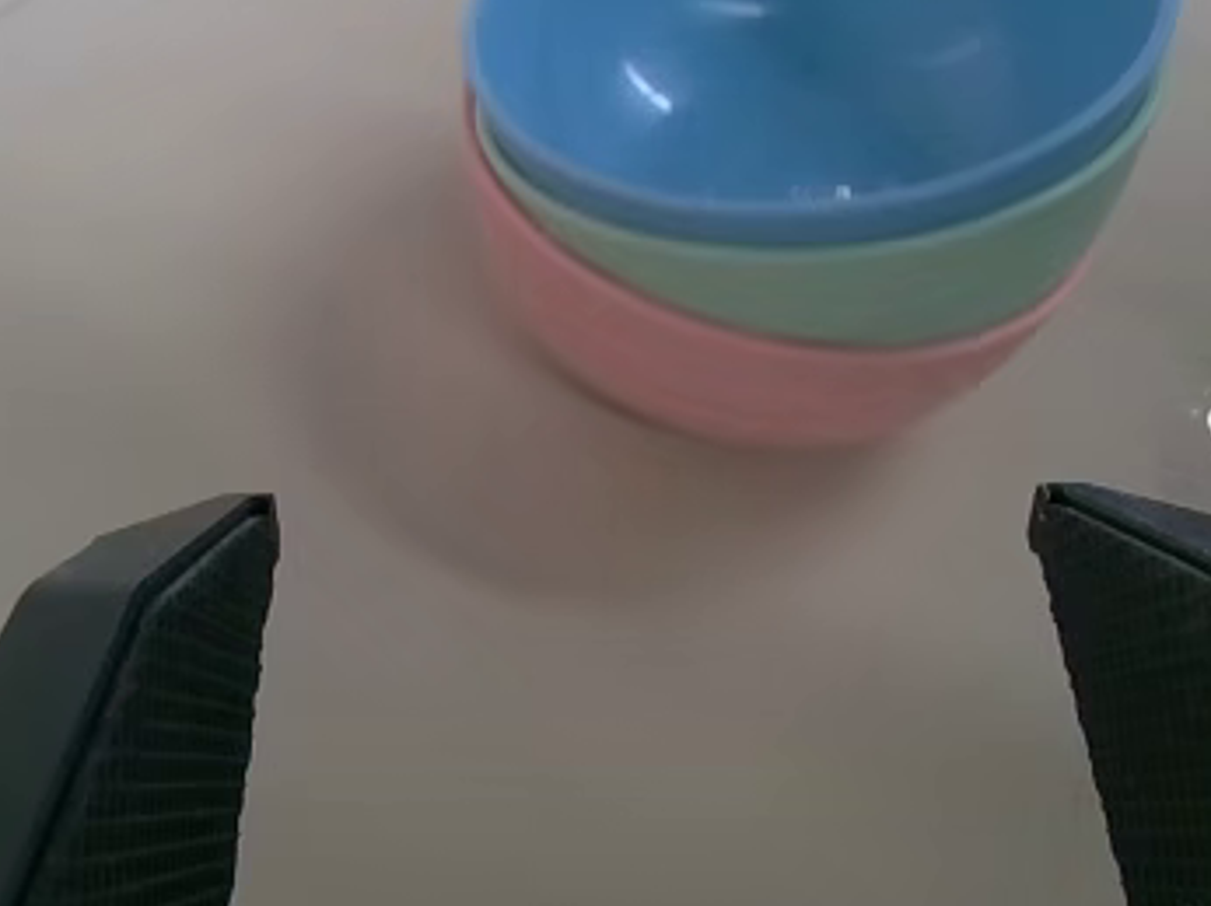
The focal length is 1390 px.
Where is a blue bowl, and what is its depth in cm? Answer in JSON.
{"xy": [799, 26], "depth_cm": 32.0}
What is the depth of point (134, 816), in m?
0.070
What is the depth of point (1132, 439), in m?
0.311
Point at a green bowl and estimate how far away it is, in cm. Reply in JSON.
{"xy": [946, 285], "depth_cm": 22.3}
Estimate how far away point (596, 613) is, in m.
0.261
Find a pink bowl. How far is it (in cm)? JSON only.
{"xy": [698, 376], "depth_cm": 24.0}
